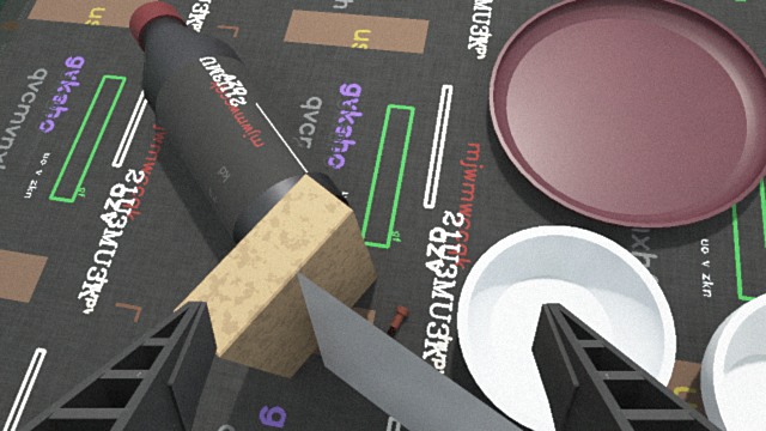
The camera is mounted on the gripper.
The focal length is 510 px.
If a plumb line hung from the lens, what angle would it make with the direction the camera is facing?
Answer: 22°
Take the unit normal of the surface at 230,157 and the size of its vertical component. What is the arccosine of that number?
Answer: 13°
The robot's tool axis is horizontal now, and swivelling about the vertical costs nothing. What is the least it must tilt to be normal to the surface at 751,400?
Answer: 90°
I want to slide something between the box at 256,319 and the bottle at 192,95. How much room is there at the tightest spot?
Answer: 1cm
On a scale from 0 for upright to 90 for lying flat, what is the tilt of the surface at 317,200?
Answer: 90°
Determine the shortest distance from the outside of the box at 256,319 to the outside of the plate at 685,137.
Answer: 9cm
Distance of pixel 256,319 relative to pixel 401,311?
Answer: 10cm
